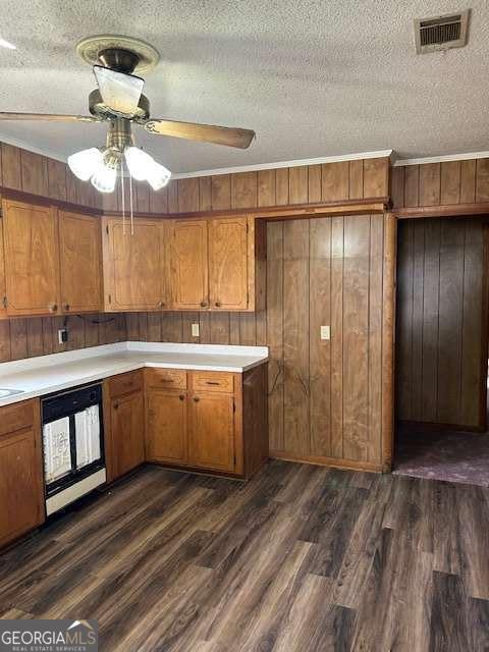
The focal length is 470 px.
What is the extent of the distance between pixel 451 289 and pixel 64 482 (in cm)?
402

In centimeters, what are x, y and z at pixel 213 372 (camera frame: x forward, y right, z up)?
(367, -24, -36)

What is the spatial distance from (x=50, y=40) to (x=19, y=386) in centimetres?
197

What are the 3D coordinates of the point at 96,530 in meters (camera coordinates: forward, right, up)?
(2.97, -0.94, -1.29)

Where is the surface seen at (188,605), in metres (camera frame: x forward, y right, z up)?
(2.27, -0.27, -1.36)

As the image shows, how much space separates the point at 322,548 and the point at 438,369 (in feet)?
9.46

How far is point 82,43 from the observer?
6.12ft

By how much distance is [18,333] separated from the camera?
3.44 metres

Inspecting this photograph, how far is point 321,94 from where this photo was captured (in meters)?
2.39

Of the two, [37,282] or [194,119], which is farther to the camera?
[37,282]

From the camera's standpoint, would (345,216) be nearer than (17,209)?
No

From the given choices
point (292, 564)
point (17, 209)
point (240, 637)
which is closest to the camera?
point (240, 637)

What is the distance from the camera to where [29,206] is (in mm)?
3184

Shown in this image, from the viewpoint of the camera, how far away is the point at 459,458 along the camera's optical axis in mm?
4129

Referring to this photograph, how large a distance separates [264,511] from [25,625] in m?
1.57

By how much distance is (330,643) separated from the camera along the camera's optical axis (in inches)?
79.8

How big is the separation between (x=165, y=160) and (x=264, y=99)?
4.62 feet

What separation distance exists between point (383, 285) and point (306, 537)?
77.5 inches

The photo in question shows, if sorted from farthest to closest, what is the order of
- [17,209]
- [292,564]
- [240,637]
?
[17,209]
[292,564]
[240,637]

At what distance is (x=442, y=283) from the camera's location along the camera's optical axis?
488cm

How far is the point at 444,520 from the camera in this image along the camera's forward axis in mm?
3070

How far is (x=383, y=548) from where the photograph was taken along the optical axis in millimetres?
2744
